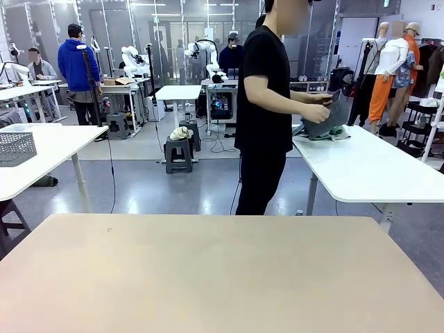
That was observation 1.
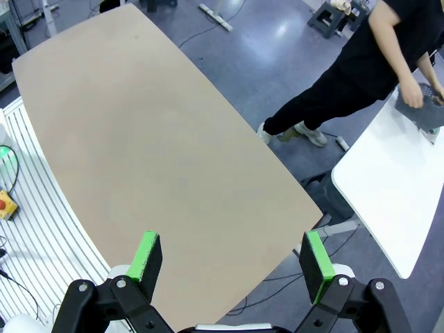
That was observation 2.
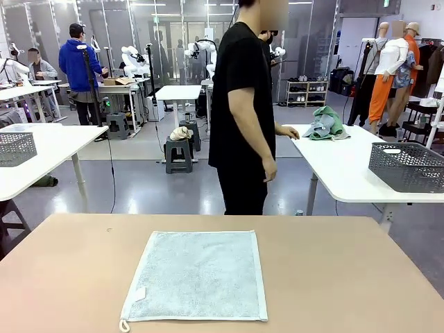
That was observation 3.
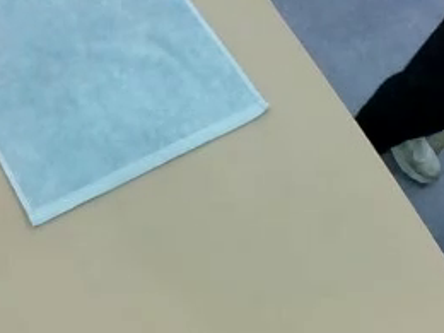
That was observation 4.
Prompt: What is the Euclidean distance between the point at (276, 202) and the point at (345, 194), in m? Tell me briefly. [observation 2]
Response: 0.287 metres or so.

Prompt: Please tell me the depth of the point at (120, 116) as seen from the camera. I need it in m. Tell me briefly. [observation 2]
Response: Around 0.726 metres.

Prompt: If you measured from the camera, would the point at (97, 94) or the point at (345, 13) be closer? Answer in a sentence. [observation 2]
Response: I'd say the point at (97, 94).

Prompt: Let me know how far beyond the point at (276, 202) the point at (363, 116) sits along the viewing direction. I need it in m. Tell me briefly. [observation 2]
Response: Something like 1.527 metres.

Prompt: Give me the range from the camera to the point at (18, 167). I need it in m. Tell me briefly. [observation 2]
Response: Depth: 0.708 metres.

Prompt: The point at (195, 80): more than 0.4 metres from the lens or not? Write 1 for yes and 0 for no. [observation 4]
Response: 1

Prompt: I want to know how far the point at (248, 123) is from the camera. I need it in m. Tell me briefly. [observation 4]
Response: Approximately 0.813 metres.

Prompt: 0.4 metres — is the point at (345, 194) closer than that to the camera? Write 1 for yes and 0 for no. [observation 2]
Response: 0

